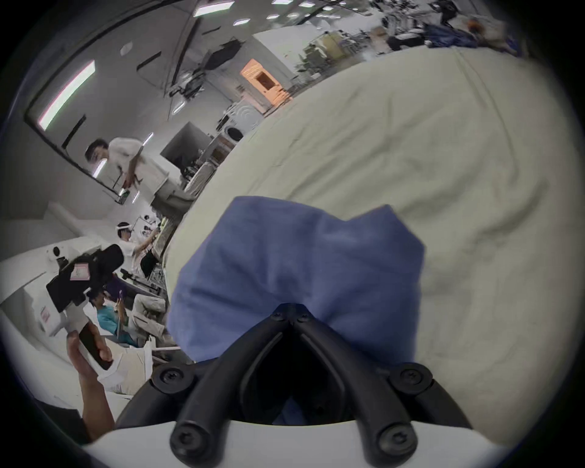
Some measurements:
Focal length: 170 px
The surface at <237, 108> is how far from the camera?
237.0 cm
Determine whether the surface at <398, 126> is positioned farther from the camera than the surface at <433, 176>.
yes
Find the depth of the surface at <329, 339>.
6.9 cm
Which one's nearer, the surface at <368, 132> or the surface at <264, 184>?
the surface at <368, 132>
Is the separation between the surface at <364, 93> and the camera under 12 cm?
no
